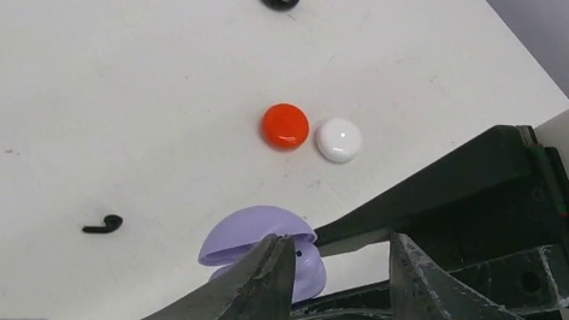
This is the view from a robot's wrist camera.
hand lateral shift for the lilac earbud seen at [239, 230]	left by 4 centimetres
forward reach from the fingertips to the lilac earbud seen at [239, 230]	2 centimetres
